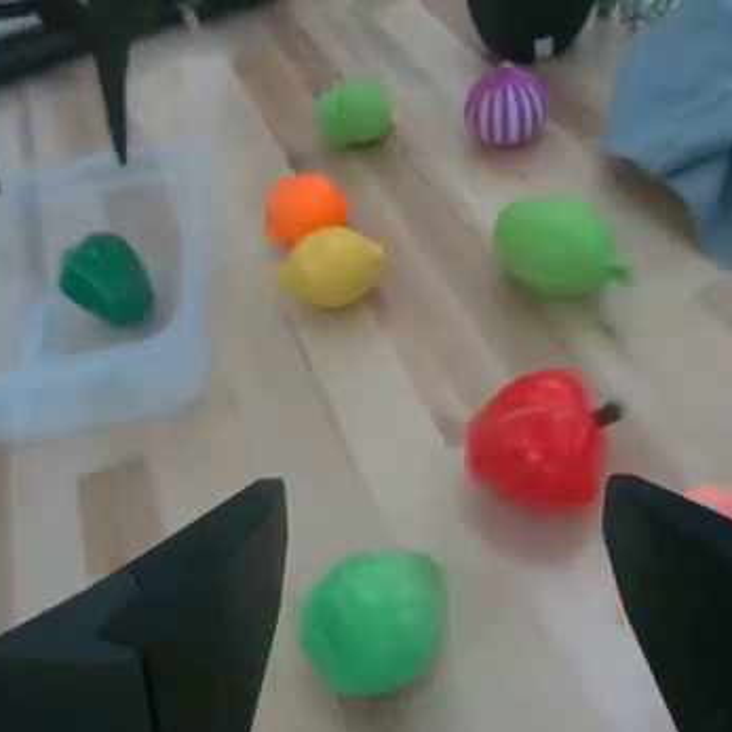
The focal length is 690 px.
Suppose the green fruit located at (x=106, y=281) gets flicked horizontally so it leaves the picture as soon as possible. Does it go right or left?
left
In a mirror-image copy of the picture, is the bright green toy veg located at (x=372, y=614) farther right than the green fruit located at (x=106, y=281)?
no
A scanner reads this picture one horizontal line at a time, beginning with the top line. Which of the bright green toy veg or the green fruit located at (x=106, y=281) does it reach first?
the green fruit
If a flash went off at the camera, which object would its light reach last, the lemon or the bright green toy veg?
the lemon
For which would a laser rangefinder at the camera measure a longer light flight time: the bright green toy veg or the lemon?
the lemon
